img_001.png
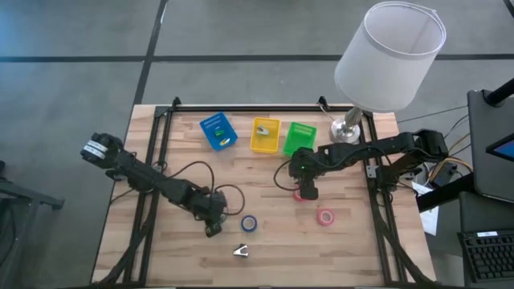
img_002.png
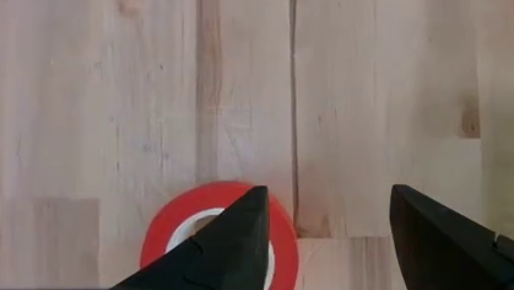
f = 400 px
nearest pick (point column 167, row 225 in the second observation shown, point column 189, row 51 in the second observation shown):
point column 167, row 225 in the second observation shown
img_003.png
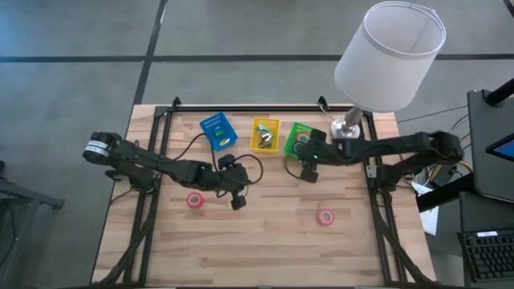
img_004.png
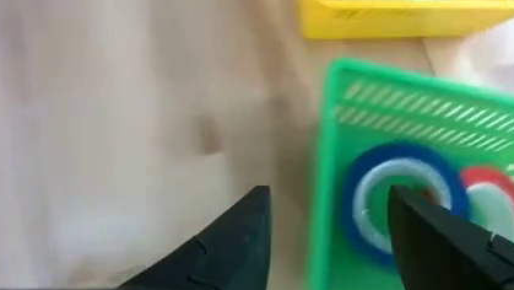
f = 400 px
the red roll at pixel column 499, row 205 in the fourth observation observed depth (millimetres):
191
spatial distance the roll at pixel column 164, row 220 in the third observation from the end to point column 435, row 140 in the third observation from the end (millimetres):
123
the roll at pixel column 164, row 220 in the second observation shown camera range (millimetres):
161
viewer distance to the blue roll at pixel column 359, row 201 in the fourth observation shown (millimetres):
186
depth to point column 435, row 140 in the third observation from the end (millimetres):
177
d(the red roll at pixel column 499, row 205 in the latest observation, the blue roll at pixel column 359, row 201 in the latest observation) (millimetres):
75
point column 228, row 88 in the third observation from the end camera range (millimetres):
186
